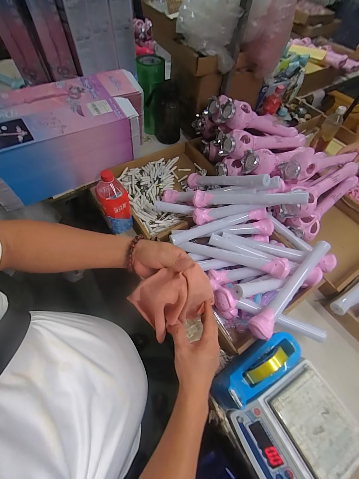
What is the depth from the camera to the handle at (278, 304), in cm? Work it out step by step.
Edge pixels: (320, 241), (255, 337)
True span across the line of sight ≈ 28.2 cm
Apparent span = √((320 − 255)² + (337 − 241)²) = 116 px
Focal length ≈ 210 px
Distance = focal length × true span / apparent span = 210 × 28.2 / 116 = 51.1 cm
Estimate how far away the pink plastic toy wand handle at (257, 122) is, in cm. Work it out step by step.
Edge pixels: (223, 110), (298, 134)
True span across the line of sight ≈ 28.6 cm
Apparent span = √((298 − 223)² + (134 − 110)²) = 79 px
Distance = focal length × true span / apparent span = 210 × 28.6 / 79 = 76.0 cm
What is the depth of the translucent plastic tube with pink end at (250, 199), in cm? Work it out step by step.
Edge pixels: (192, 198), (309, 198)
True span across the line of sight ≈ 32.9 cm
Apparent span = 309 − 192 = 117 px
Distance = focal length × true span / apparent span = 210 × 32.9 / 117 = 59.1 cm
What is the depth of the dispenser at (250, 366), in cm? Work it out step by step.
Edge pixels: (215, 400), (294, 339)
True span across the line of sight ≈ 21.5 cm
Apparent span = √((294 − 215)² + (400 − 339)²) = 100 px
Distance = focal length × true span / apparent span = 210 × 21.5 / 100 = 45.1 cm
